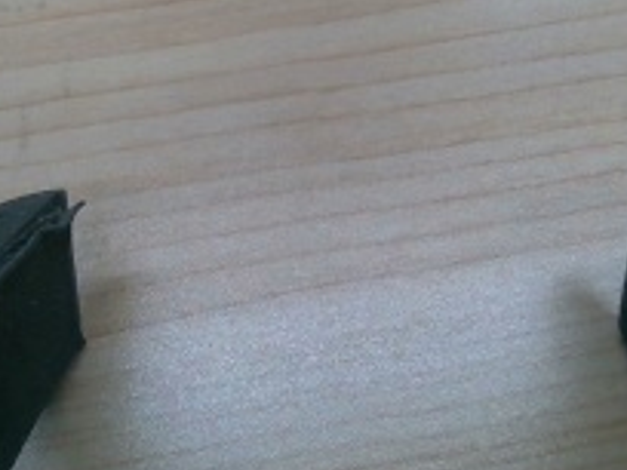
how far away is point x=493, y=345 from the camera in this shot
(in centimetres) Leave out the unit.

10.9

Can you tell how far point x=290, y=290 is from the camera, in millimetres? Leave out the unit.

111

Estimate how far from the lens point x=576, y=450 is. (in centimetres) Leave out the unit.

10.4

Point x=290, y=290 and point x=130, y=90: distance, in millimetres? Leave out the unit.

50

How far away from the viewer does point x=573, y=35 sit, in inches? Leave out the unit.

5.2

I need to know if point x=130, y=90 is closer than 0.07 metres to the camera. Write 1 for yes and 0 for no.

0

